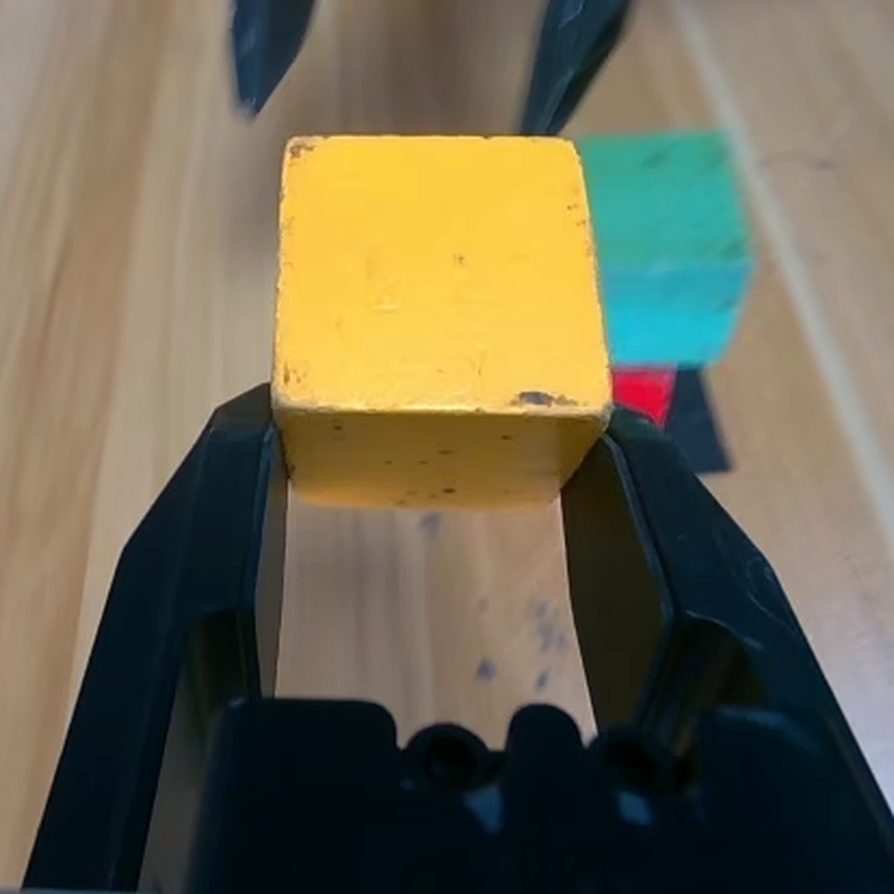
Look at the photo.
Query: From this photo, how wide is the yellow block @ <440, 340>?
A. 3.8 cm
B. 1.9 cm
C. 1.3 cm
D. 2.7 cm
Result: A
